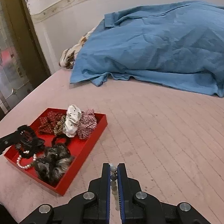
Distance to the spot at (93, 95) exceeds distance to the spot at (184, 186) by how much?
[A] 21.6 inches [B] 13.3 inches
B

Where along the depth axis is the tray at (90, 146), counting from the camera?
[A] 6.0 inches [B] 12.9 inches
B

Who's closer to the camera, the spot at (213, 169) or the spot at (15, 50)?
[A] the spot at (213, 169) [B] the spot at (15, 50)
A

Given the spot at (22, 180) and the spot at (107, 25), return the one closer to the camera.
[A] the spot at (22, 180) [B] the spot at (107, 25)
A

